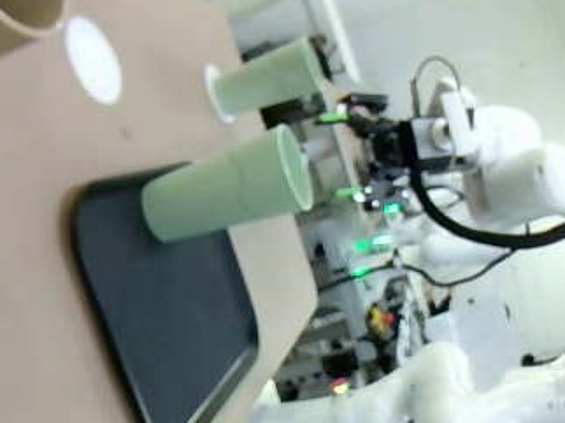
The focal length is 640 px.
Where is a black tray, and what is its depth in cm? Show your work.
Location: (171, 302)
Endpoints: (124, 177), (215, 413)
Span in the image = √((215 - 124)² + (413 - 177)²) = 253 px
Actual span ≈ 26.1 cm
Distance = focal length × actual span / span in the image = 640 × 26.1 / 253 = 66.0 cm
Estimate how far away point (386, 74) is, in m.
4.640
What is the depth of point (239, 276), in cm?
82.7
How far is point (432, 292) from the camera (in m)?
2.852
